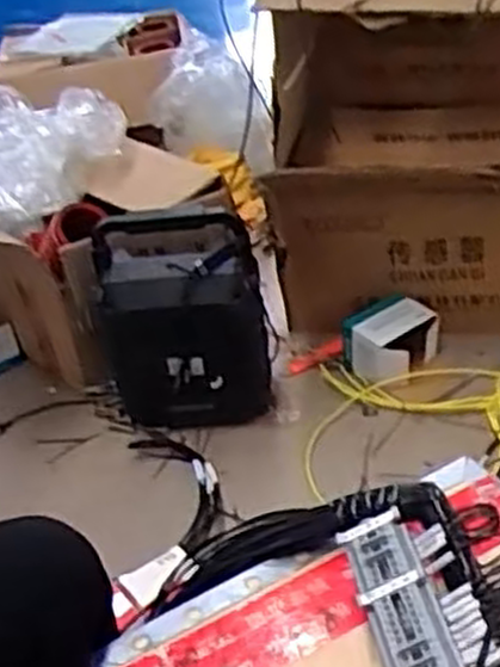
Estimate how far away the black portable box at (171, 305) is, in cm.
137.2
